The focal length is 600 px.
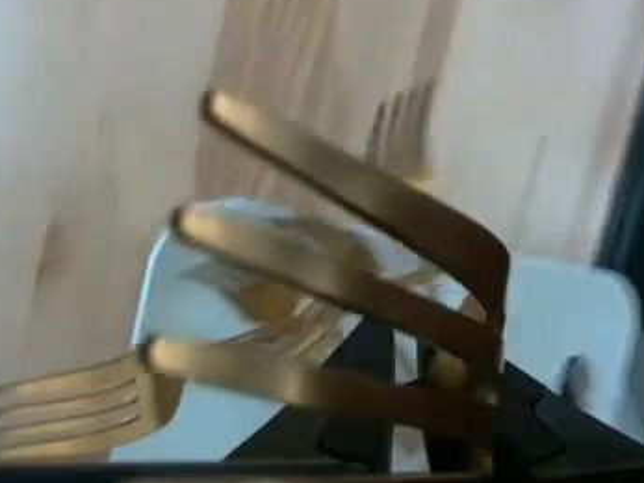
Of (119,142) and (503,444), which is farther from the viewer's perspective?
(119,142)

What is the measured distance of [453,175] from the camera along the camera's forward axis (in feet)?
0.999

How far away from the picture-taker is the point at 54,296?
24.6cm

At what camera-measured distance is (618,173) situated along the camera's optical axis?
344 millimetres

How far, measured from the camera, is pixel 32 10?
0.747ft

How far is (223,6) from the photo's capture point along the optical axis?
251 mm

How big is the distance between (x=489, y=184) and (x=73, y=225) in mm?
201

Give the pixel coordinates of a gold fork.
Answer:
[362,205]

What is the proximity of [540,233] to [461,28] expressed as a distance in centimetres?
12.0

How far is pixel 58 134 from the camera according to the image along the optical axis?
9.35 inches

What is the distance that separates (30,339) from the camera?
245 mm

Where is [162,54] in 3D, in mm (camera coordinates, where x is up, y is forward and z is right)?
(76, 246, -64)

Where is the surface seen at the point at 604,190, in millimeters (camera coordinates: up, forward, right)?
(30, 342, 165)

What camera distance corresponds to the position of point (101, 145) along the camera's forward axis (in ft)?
0.799

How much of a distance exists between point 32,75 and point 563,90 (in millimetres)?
258

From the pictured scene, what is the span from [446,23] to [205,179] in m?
0.139

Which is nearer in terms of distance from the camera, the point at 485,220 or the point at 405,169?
the point at 405,169

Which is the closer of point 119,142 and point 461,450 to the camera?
point 461,450
